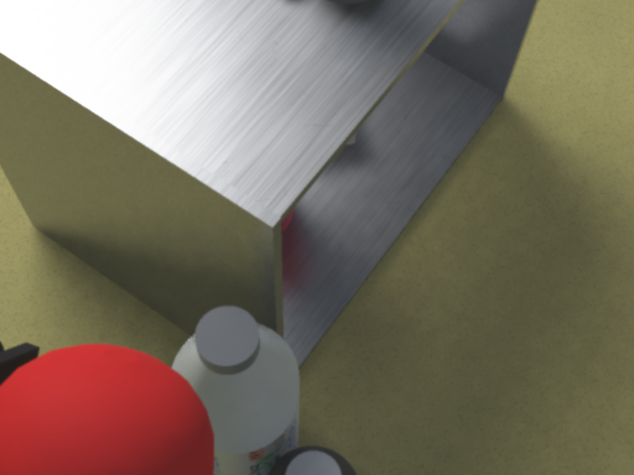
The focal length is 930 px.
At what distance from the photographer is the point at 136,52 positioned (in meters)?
0.46

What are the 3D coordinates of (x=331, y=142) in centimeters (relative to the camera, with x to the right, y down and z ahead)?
(0.7, -4.5, 44.1)

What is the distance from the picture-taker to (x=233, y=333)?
437mm

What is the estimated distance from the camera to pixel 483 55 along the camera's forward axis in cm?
73.6

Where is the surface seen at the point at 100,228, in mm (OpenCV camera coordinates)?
(-136, -6, 594)

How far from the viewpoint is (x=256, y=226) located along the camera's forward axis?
431mm

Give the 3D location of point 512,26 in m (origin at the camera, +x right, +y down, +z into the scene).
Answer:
(0.145, -0.157, 0.692)

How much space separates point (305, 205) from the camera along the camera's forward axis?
28.00 inches

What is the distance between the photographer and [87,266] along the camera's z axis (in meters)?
0.69

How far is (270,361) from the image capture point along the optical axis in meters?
0.47

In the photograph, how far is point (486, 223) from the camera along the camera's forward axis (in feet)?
2.35

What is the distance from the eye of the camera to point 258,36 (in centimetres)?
46.8
